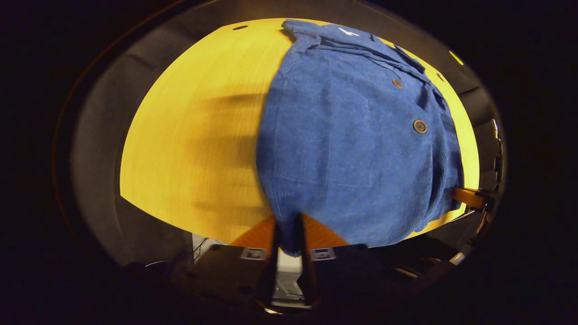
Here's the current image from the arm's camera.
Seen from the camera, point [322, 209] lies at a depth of 136 millimetres.
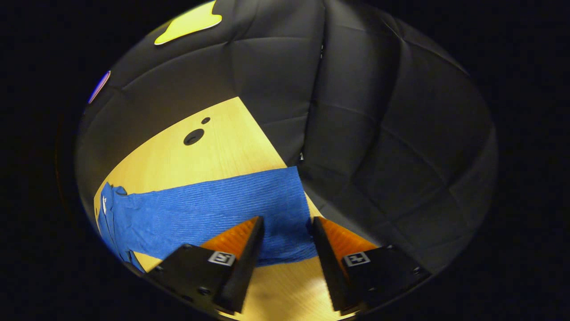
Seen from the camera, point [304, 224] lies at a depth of 136 millimetres.
